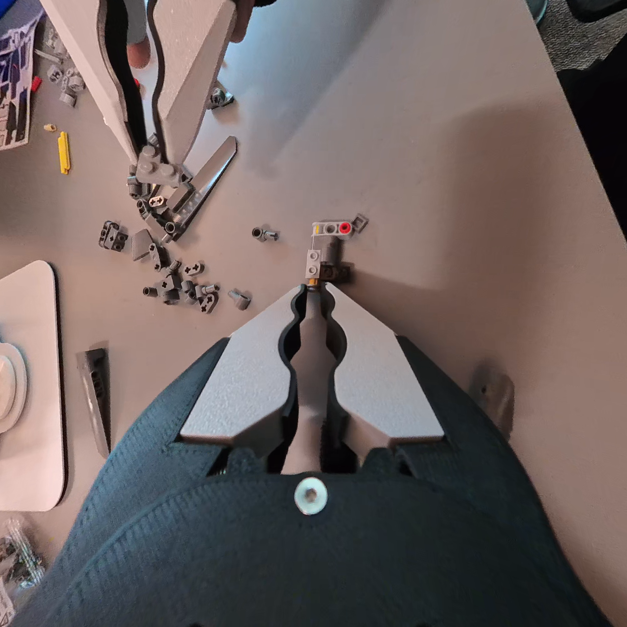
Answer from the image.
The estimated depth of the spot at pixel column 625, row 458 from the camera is 4.1 inches.
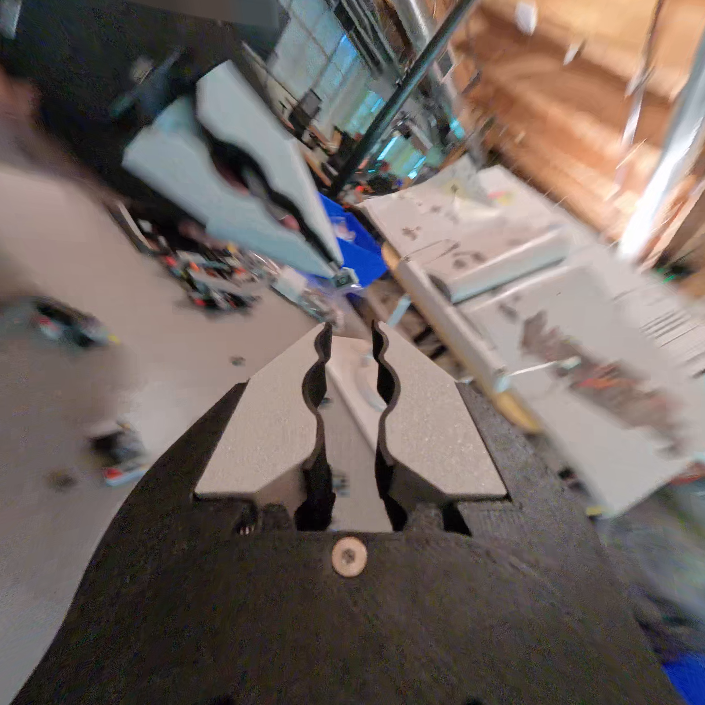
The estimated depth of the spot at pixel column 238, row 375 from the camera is 12.3 inches.
